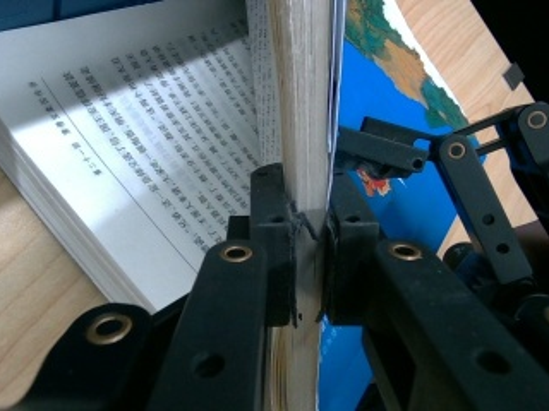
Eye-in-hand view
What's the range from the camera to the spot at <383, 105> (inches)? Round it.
Approximately 10 inches.

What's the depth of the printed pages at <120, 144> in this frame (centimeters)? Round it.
The printed pages at <120, 144> sits about 14 centimeters away.

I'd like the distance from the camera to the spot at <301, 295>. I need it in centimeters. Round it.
The camera is 10 centimeters from the spot at <301, 295>.

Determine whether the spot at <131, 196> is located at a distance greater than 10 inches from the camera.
No.

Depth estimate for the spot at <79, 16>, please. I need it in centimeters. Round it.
14 centimeters from the camera.

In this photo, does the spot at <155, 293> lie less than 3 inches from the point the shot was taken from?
No.

